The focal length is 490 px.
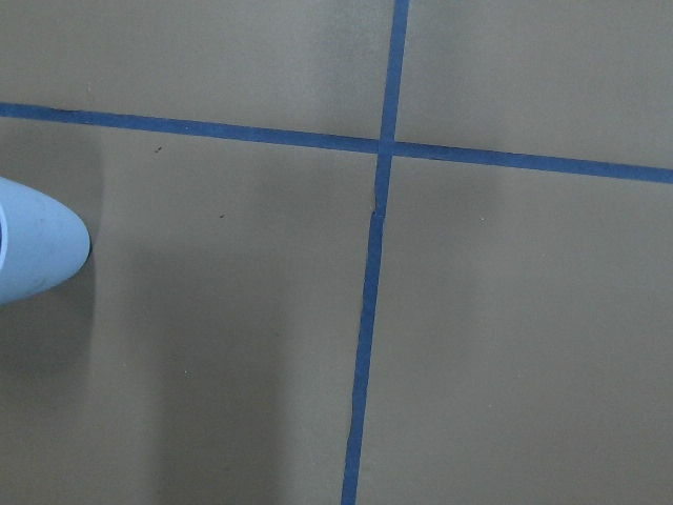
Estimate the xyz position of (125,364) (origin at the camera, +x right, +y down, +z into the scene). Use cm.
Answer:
(-15.0, 8.0, 34.3)

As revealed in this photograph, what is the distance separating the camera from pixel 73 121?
34.3 cm

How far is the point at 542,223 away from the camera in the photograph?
34.2cm

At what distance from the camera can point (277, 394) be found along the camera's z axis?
1.125 ft

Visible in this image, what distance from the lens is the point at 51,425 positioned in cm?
34.3

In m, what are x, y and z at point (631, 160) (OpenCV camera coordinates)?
(0.207, -0.064, 0.342)

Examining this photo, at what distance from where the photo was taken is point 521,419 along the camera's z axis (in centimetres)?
34.2

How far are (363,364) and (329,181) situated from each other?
5.17 inches

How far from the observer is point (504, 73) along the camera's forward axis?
1.124ft

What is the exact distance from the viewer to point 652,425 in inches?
13.46

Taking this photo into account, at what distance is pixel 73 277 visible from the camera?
0.34 metres

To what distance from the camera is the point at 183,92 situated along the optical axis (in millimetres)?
343

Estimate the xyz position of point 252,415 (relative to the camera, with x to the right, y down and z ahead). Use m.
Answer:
(-0.060, 0.116, 0.343)

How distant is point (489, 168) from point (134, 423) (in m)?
0.31

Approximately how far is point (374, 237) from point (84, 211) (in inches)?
8.11

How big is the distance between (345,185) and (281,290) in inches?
3.42

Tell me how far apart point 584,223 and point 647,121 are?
0.279ft

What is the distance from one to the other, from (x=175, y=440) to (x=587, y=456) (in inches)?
11.45
